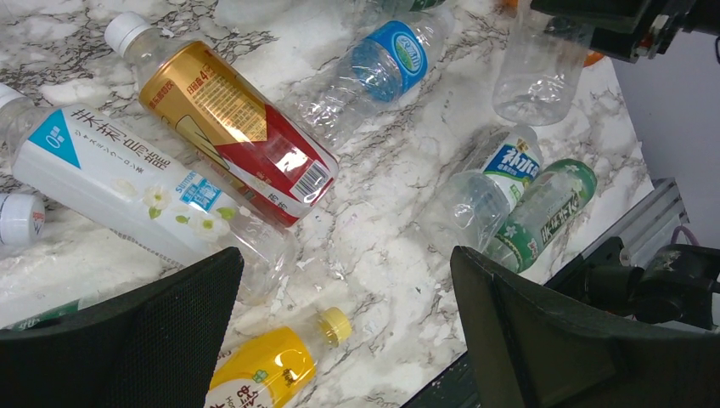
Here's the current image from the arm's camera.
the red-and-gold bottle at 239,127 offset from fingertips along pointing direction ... 12.5 centimeters.
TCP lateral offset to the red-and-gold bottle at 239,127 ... 7.7 centimeters left.
